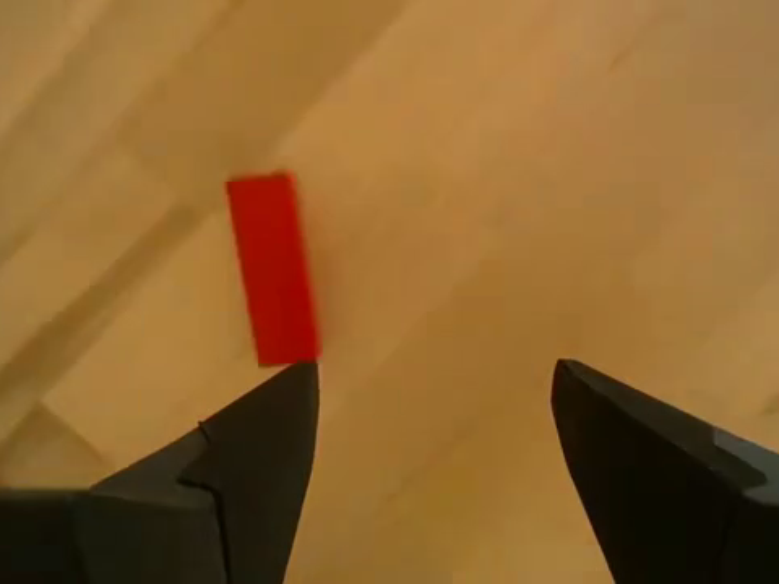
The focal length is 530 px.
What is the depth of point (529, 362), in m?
0.24
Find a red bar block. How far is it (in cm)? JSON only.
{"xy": [273, 268], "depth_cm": 21.8}
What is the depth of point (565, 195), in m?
0.23
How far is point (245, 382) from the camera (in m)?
0.23
